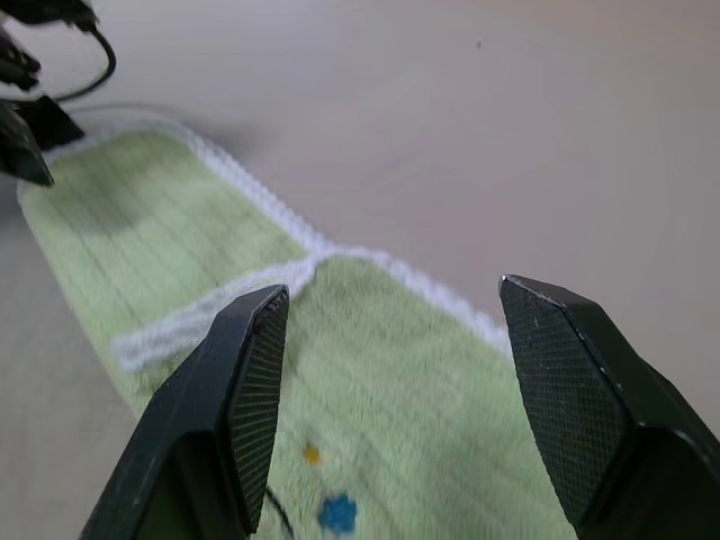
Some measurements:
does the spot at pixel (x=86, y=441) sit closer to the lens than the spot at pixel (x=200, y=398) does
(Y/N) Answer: N
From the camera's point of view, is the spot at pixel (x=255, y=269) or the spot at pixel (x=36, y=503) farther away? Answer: The spot at pixel (x=255, y=269)
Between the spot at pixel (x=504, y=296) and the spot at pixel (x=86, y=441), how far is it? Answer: 164 mm
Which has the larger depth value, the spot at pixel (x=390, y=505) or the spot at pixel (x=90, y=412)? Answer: The spot at pixel (x=90, y=412)
